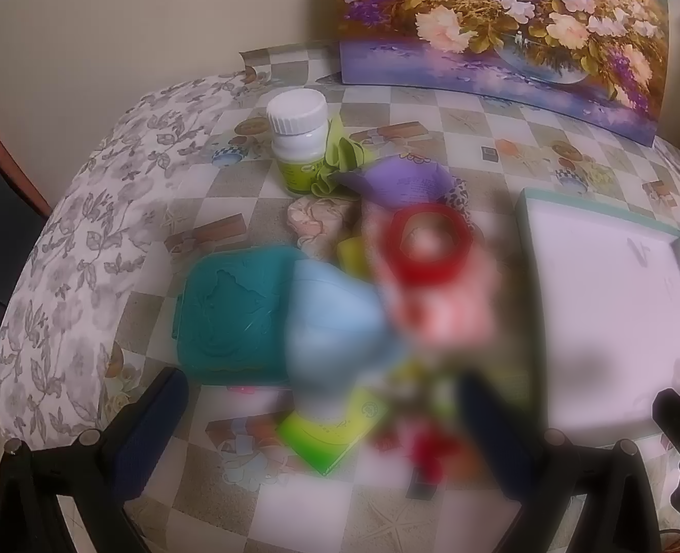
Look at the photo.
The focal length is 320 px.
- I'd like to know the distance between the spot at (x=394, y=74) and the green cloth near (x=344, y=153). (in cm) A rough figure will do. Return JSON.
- {"result_cm": 25}
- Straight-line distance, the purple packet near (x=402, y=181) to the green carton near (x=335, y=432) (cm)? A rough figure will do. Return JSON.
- {"result_cm": 18}
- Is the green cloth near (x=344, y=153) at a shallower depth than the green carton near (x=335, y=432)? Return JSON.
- {"result": false}
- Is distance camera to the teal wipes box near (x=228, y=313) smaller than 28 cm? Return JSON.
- {"result": true}
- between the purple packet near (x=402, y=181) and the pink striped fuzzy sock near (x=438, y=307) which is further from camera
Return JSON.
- {"result": "purple packet"}
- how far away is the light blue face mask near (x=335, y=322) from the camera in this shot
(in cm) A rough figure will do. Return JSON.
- {"result_cm": 15}
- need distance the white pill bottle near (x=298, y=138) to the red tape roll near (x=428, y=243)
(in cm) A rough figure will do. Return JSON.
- {"result_cm": 14}
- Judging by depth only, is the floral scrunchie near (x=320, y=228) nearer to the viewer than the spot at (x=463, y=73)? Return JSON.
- {"result": true}
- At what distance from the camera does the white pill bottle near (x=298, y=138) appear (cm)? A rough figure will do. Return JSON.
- {"result_cm": 24}
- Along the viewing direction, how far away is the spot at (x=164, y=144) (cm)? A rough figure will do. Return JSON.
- {"result_cm": 40}
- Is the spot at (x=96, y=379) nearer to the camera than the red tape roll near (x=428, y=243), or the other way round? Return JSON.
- {"result": "red tape roll near (x=428, y=243)"}
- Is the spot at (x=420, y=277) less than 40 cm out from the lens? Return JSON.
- {"result": true}
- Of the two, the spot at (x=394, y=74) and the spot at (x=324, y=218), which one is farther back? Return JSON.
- {"result": "spot at (x=394, y=74)"}
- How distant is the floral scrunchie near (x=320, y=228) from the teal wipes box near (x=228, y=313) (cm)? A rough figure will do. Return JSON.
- {"result_cm": 12}
